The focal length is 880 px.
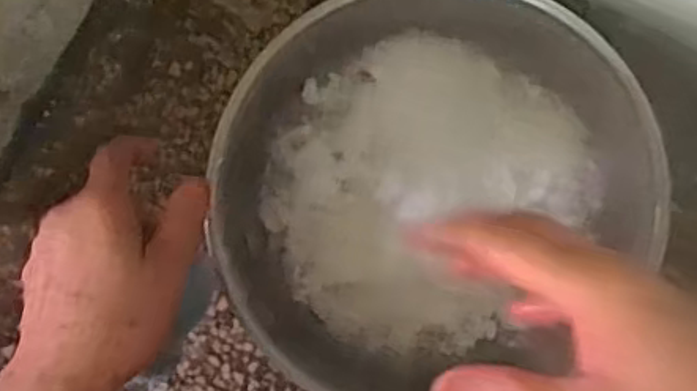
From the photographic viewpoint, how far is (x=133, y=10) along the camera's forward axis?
66.9 centimetres

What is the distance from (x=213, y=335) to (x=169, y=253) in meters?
0.262

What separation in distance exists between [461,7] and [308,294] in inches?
8.97

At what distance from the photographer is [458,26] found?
62.6cm

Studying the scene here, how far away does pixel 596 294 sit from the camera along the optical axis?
32.9 cm

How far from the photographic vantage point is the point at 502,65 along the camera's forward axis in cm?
63.0

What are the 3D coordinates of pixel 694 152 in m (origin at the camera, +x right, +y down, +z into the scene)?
(0.247, -0.031, 0.663)

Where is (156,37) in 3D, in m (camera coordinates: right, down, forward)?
(-0.148, -0.122, 0.671)

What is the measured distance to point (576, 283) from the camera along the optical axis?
0.335m

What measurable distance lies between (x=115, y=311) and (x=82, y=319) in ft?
0.051

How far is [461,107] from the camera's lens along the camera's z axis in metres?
0.624

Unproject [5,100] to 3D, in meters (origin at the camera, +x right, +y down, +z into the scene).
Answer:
(-0.247, -0.069, 0.617)

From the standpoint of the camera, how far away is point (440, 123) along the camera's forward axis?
62.1cm

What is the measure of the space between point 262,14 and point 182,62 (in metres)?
0.071

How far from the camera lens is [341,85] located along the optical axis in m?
0.633

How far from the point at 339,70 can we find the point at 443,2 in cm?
8.5

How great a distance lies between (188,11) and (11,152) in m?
0.173

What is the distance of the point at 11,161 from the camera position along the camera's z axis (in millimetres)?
664
